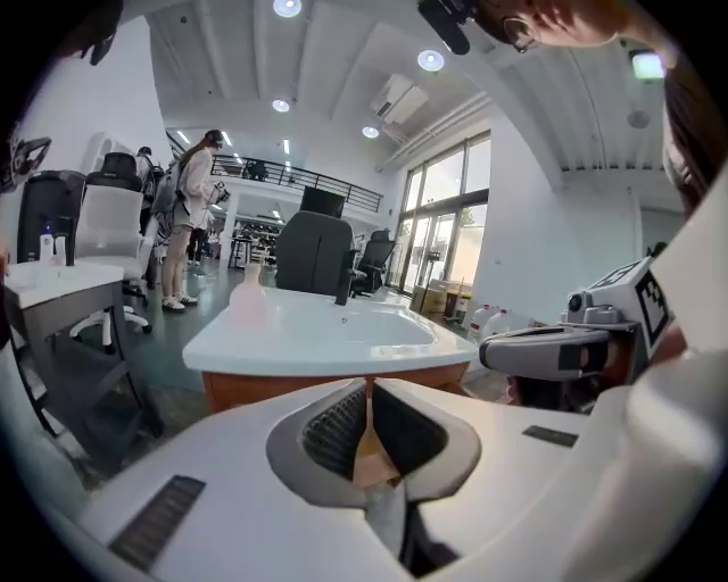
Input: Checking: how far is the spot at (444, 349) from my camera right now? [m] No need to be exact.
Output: about 0.36 m
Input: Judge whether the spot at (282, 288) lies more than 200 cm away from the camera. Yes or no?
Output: no
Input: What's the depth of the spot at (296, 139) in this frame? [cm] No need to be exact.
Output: about 473 cm
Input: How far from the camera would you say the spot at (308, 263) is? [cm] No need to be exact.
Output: about 87 cm
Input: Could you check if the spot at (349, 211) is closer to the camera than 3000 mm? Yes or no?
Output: no
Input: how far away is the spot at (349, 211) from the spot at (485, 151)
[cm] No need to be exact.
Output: about 467 cm
